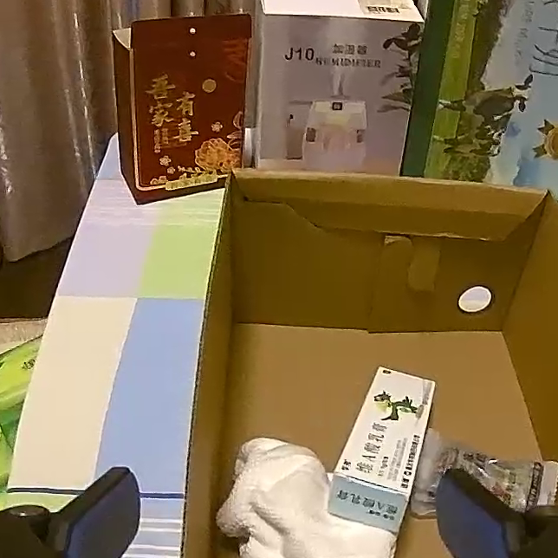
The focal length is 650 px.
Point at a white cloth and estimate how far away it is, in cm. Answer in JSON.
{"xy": [298, 519], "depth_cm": 29.4}
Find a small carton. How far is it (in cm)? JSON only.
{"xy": [379, 445], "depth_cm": 32.7}
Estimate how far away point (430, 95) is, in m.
0.531
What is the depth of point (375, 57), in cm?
50.2
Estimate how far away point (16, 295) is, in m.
1.573
